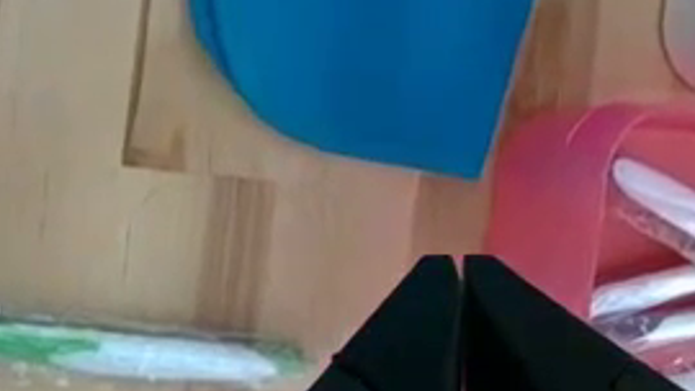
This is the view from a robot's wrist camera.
Looking at this photo, what's the depth of the surface at (145,243)?
(a) 0.107 m
(b) 0.519 m
(c) 1.140 m
(d) 0.236 m
Answer:
d
Determine the distance from the surface at (155,335) to the surface at (353,281).
(a) 0.017 m
(b) 0.112 m
(c) 0.059 m
(d) 0.032 m
Answer:
c
Give me the depth of the surface at (155,335).
(a) 0.393 m
(b) 0.651 m
(c) 0.237 m
(d) 0.143 m
Answer:
c
Depth to the surface at (29,165), please.
(a) 0.381 m
(b) 0.077 m
(c) 0.131 m
(d) 0.223 m
Answer:
d
Compute the depth of the surface at (96,225) in camera coordinates.
(a) 0.231 m
(b) 0.623 m
(c) 0.379 m
Answer:
a
Quick one: depth of the surface at (353,281)?
(a) 0.486 m
(b) 0.919 m
(c) 0.257 m
(d) 0.136 m
Answer:
c
What's the straight distance from the surface at (96,225) over to the surface at (186,327)?
(a) 0.021 m
(b) 0.039 m
(c) 0.011 m
(d) 0.073 m
Answer:
b
How far apart, point to point, are the surface at (137,240) and the surface at (145,243)? I need it in m.
Answer:
0.002 m.
